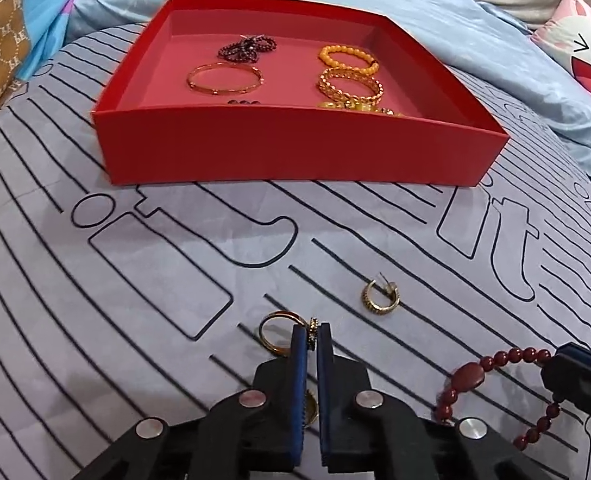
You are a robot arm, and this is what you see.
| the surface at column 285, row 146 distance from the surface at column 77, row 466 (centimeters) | 17.3 |
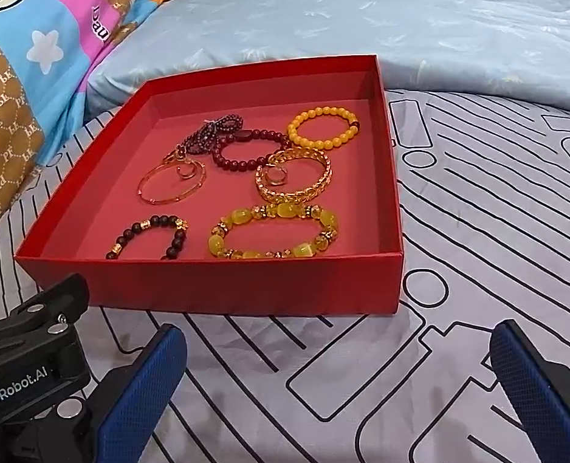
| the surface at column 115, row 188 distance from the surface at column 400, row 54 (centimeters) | 30.3 |
